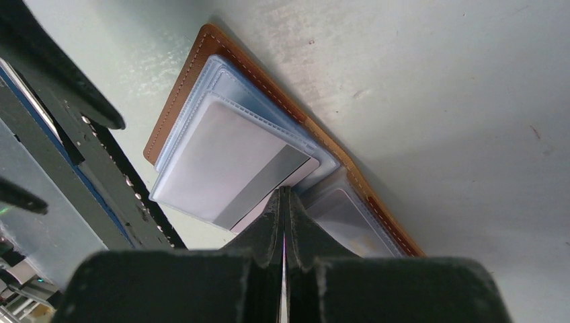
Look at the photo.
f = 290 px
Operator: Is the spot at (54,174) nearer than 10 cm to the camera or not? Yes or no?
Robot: No.
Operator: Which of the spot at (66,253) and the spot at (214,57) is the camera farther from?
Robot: The spot at (66,253).
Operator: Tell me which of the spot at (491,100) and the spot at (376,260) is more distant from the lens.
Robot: The spot at (491,100).
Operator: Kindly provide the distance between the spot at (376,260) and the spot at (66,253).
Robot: Approximately 51.1 cm.
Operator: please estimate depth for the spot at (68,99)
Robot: Approximately 10.9 cm.
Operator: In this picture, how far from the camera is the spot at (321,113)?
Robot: Approximately 12.2 cm.
